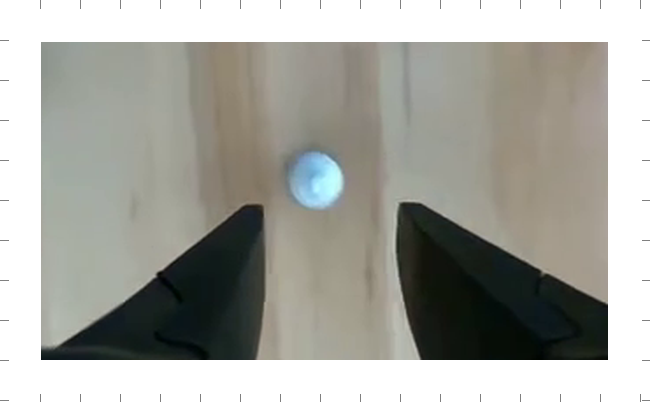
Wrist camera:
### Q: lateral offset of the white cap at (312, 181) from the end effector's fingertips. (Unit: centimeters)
Left: 0.2 centimetres

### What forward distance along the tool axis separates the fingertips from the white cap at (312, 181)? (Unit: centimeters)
Around 8.6 centimetres

